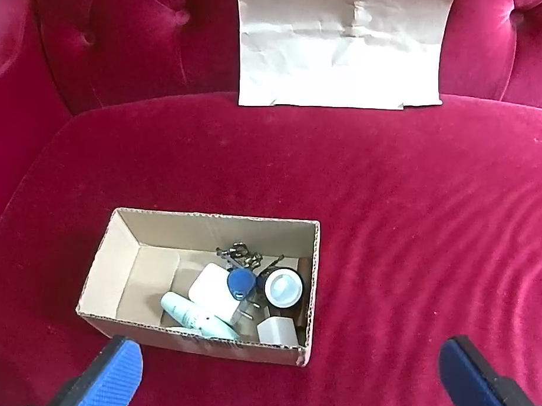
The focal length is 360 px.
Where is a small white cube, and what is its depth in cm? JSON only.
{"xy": [276, 330], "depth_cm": 30.4}
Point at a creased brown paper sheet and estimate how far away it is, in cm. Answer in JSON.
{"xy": [341, 32], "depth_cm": 47.3}
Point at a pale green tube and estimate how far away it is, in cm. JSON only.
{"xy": [197, 318], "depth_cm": 32.2}
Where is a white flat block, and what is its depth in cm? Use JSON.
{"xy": [214, 291], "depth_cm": 33.6}
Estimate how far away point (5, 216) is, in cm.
44.3
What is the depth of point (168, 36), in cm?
50.0
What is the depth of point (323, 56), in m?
0.496
